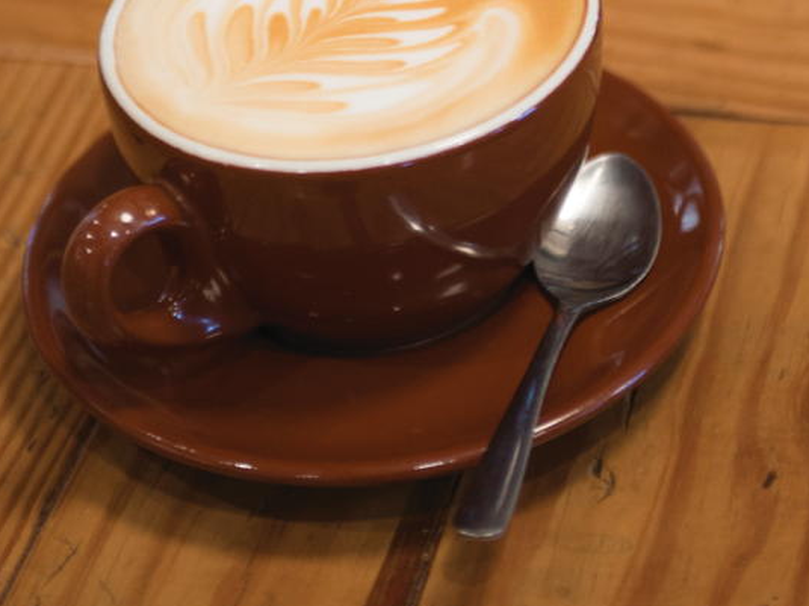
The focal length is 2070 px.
the metal spoon depth from viewpoint ... 45 cm
spatial distance the saucer at (386, 389) to the brown ceramic cup at (330, 218) ... 5 cm
more remote of pixel (26, 11) and the coffee cup at (339, 120) ... pixel (26, 11)
point-to-point distance the coffee cup at (339, 120)–the metal spoon at (578, 286) ... 7 cm
the saucer at (386, 389) camera distance ... 44 cm
pixel (257, 422) / pixel (26, 11) distance ... 19 cm
distance from camera to the brown ceramic cup at (330, 218) ... 41 cm
pixel (628, 484) depth estimate ... 42 cm
